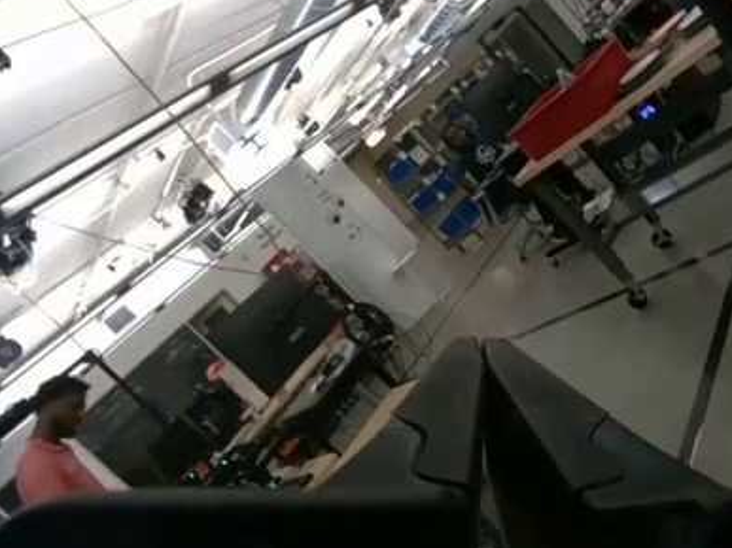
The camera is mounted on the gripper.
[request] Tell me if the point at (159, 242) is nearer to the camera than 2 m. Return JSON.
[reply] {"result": false}
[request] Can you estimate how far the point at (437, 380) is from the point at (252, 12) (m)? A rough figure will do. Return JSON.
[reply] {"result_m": 4.8}
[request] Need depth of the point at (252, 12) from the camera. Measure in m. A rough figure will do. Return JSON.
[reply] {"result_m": 4.4}
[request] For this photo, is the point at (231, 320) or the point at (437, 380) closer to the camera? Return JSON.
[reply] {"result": "point at (437, 380)"}
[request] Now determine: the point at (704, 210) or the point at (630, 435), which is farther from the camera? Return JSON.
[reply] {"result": "point at (704, 210)"}
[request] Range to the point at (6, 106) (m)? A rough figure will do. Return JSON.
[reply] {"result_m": 3.3}
